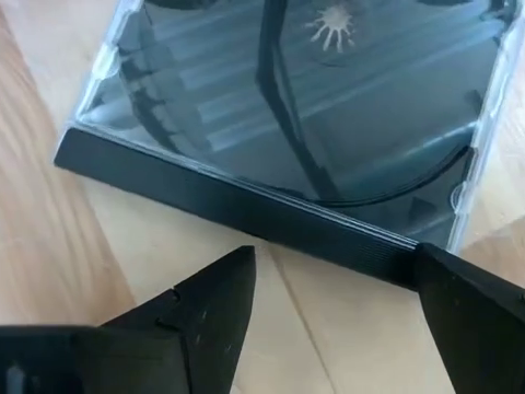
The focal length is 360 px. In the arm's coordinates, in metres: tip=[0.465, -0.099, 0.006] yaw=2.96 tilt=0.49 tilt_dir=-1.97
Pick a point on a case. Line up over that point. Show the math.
Case: pixel (289, 115)
Spot straight below the gripper: (337, 262)
Offset right in the picture ≈ -0.016 m
Offset up in the picture ≈ 0.046 m
Picture right, in the arm's axes = (cos(yaw), sin(yaw)) = (cos(2.96), sin(2.96)) = (-0.984, 0.181)
Picture up, in the arm's axes = (-sin(yaw), cos(yaw)) = (-0.181, -0.984)
Move = offset right × picture right + offset up × picture up = -0.016 × (-0.984, 0.181) + 0.046 × (-0.181, -0.984) = (0.007, -0.048) m
New position = tip + move = (0.465, -0.099) + (0.007, -0.048) = (0.472, -0.147) m
Distance to move = √(0.007² + (-0.048)²) = 0.049 m
Lined up already (within 0.02 m)? 0.049 ≥ 0.02, so no
